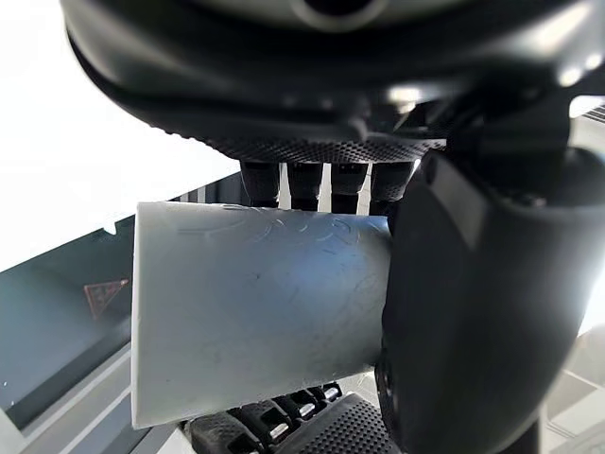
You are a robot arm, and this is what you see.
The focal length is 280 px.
Compute the depth of the white panel seen at (255, 311) in camera coordinates.
around 0.08 m

How far apart, point to point, are the surface at (147, 37) and the surface at (345, 429)?
around 0.17 m

Please compute the straight-line distance between the white panel seen at (255, 311) and the surface at (402, 227).
around 0.05 m

Estimate the distance between the camera and the surface at (299, 242).
around 0.09 m

I need to know if the surface at (366, 252) is closer than 0.04 m to the camera.
no

How far off is the surface at (575, 214) from whoever took this picture?
around 0.04 m

Who's closer to the camera, the surface at (402, 227) or the surface at (345, 429)?
the surface at (402, 227)

